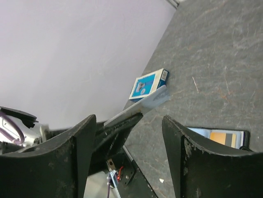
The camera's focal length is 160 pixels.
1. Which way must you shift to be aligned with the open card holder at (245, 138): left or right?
I'd say right.
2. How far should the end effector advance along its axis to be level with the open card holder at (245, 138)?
The open card holder at (245, 138): 4.7 cm.
